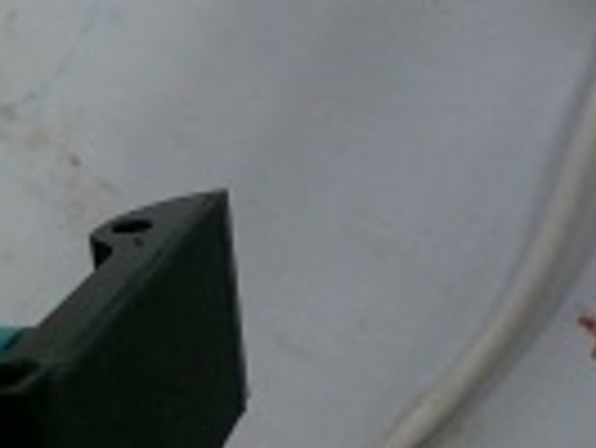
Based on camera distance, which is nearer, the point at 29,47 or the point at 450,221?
the point at 450,221

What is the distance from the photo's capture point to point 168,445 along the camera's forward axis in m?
0.09

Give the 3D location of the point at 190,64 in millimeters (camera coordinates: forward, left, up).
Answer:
(259, 26, 40)

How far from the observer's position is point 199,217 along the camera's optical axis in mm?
105

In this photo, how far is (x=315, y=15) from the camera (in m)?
0.25

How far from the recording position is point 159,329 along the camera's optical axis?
0.09m

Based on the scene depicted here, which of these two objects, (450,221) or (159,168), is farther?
(159,168)

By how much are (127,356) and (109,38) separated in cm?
19.0

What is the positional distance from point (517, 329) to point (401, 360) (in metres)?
0.03

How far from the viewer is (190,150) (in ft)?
0.85

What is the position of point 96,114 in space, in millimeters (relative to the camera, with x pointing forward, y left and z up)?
(266, 50, 28)

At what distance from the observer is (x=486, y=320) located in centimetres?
24.1

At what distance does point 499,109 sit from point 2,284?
0.14m

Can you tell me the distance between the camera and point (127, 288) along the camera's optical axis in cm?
8.9

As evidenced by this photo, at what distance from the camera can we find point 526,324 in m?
0.24

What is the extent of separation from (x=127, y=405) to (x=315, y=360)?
0.553 ft

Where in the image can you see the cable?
[522, 311]
